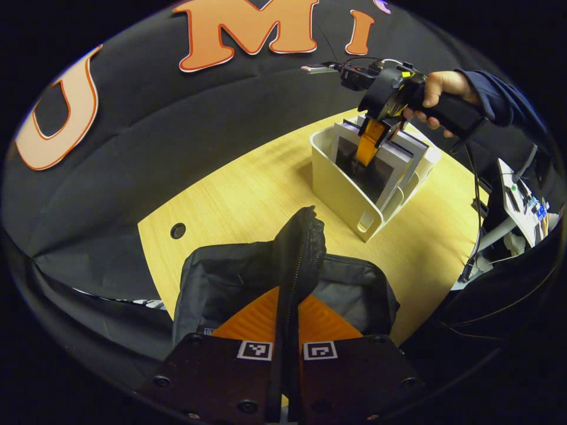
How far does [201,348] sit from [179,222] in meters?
0.531

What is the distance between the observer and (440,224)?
0.419m

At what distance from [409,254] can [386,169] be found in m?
0.272

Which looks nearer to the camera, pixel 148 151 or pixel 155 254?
pixel 148 151

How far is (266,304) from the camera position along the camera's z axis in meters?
0.110

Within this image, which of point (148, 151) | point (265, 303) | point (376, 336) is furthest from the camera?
point (148, 151)

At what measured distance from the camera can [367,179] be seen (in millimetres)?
340

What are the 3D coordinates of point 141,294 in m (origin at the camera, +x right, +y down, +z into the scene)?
(-0.650, 0.423, 0.601)

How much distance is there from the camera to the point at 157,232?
499 mm

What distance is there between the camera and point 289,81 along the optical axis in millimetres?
431

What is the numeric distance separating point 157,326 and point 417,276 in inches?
35.05

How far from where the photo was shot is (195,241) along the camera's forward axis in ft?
1.539

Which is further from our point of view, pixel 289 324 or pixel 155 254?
pixel 155 254

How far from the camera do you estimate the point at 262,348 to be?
0.204ft

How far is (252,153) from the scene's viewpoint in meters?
0.630

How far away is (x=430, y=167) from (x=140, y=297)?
4.034 feet

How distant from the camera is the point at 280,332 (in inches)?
3.19

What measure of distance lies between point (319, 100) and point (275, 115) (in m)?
0.200

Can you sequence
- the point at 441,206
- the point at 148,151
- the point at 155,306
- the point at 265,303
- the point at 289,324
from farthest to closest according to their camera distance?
the point at 155,306 → the point at 441,206 → the point at 148,151 → the point at 265,303 → the point at 289,324

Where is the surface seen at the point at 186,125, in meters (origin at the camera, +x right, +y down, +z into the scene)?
(-0.240, -0.247, 0.377)

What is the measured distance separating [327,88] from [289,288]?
0.723m

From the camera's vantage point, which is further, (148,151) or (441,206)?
(441,206)

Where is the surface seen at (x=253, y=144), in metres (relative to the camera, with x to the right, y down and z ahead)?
(-0.102, -0.264, 0.606)
